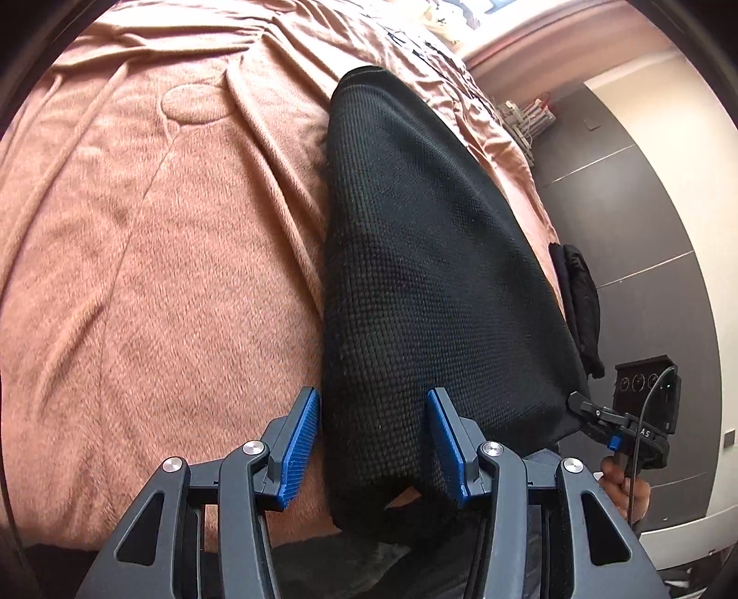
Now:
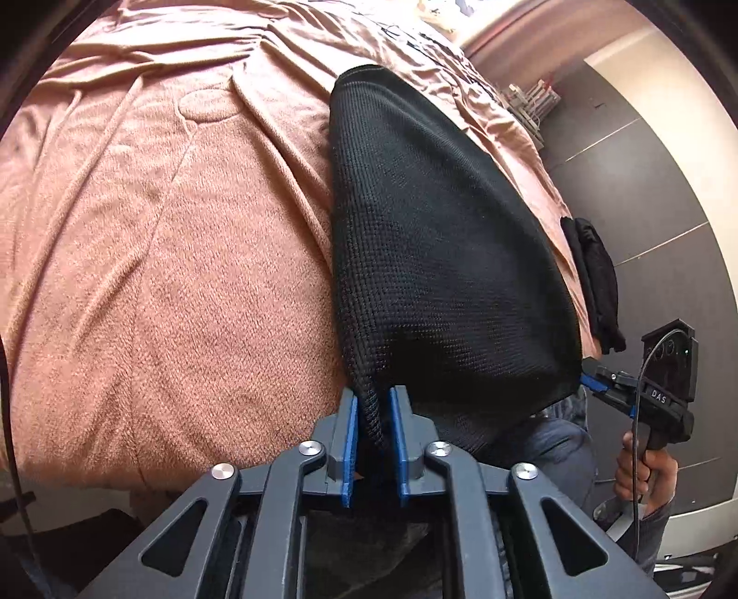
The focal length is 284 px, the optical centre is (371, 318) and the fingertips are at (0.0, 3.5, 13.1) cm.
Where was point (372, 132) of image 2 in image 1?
[374, 144]
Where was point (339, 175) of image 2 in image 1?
[335, 196]
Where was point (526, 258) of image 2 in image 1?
[520, 289]
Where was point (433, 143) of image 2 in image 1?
[435, 159]
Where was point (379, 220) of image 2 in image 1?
[376, 253]
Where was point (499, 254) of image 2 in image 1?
[495, 285]
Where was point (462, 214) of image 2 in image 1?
[461, 241]
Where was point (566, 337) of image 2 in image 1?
[556, 371]
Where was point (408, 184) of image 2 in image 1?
[408, 206]
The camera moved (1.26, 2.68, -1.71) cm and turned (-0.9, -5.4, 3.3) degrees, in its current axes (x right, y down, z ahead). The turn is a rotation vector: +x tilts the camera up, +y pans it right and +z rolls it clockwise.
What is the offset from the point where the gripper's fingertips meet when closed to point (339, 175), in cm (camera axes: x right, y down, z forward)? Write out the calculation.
In image 1: (335, 196)
Lens distortion: too large to triangulate
Estimated depth ≈ 14.9 cm
Right of the camera ≈ -1.9 cm
Down from the camera ≈ -8.3 cm
Offset = (right, down, depth) - fingertips = (-1.9, -8.3, 14.9) - (0.0, 3.5, 13.1) = (-1.9, -11.8, 1.8) cm
Is that point where the fingertips would close? no
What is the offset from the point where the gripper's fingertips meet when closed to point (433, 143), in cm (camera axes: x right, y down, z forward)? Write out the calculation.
In image 1: (435, 159)
Lens distortion: too large to triangulate
Estimated depth ≈ 19.1 cm
Right of the camera ≈ 5.0 cm
Down from the camera ≈ -14.0 cm
Offset = (right, down, depth) - fingertips = (5.0, -14.0, 19.1) - (0.0, 3.5, 13.1) = (5.0, -17.5, 6.0) cm
Is that point where the fingertips would close? no
